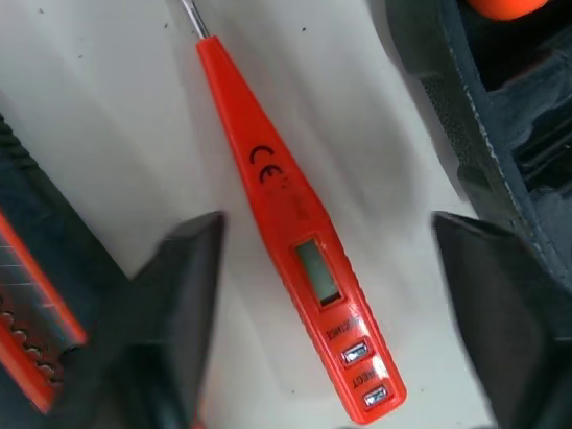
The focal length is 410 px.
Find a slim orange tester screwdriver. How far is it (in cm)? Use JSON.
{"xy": [301, 239], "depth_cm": 10.3}
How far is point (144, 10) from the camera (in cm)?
9.3
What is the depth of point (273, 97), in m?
0.10
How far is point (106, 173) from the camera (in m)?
0.10
